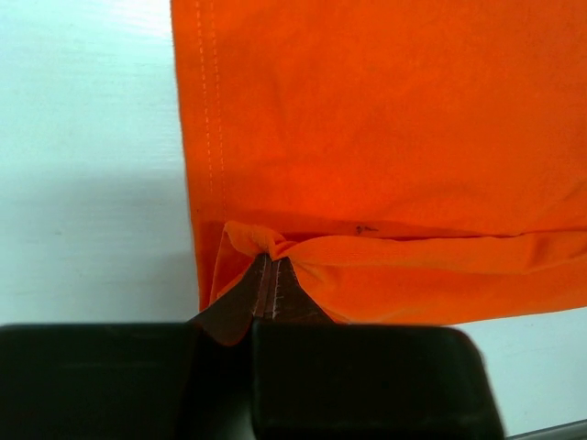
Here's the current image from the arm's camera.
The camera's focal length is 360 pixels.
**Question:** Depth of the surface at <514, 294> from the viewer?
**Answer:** 25.8 centimeters

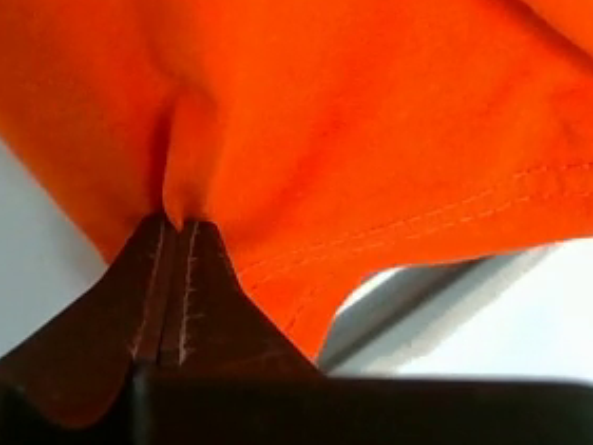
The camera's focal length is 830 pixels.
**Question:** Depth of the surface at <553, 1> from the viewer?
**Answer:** 15.6 centimeters

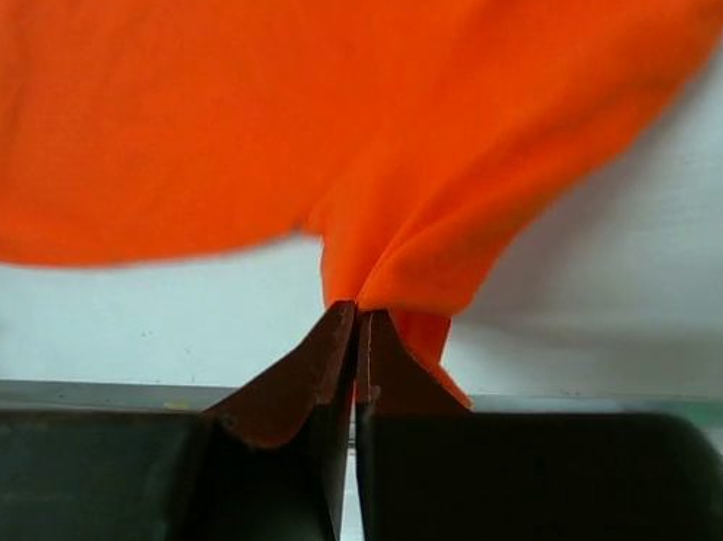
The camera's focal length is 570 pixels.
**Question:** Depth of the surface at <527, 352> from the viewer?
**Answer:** 25.3 centimeters

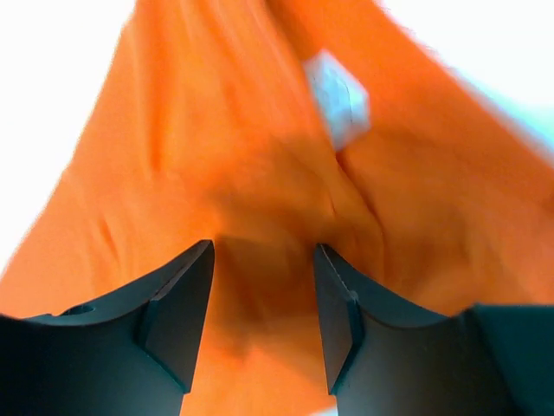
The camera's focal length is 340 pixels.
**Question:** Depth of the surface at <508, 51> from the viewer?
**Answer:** 11.5 centimeters

